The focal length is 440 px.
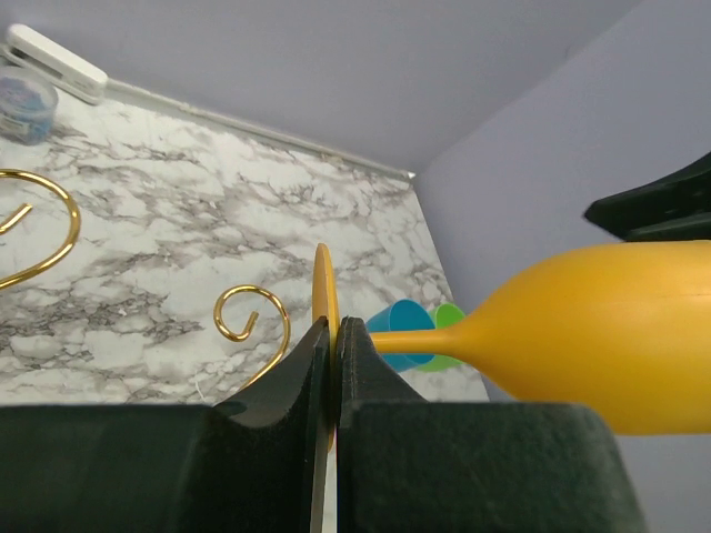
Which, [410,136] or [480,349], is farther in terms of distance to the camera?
[410,136]

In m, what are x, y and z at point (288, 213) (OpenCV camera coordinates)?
(-0.115, -0.095, 0.705)

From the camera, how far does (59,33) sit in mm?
525

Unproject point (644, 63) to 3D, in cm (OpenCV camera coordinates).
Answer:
(47.6, -34.8, 71.9)

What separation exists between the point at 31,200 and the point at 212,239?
0.659ft

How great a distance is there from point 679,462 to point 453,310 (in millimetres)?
435

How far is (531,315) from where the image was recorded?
15.7cm

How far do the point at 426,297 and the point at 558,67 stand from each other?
1.664ft

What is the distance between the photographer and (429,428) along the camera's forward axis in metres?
0.03

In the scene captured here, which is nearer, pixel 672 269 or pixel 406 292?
pixel 672 269

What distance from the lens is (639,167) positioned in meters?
0.72

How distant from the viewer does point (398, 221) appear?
908 millimetres

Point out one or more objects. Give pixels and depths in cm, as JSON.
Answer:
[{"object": "bowl", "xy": [606, 333], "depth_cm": 14.6}]

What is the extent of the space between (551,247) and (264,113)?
57.5 centimetres

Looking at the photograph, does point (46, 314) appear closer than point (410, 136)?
Yes

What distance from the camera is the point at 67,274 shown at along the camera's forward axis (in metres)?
0.45

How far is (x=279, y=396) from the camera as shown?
8.1cm

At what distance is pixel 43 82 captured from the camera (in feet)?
1.55
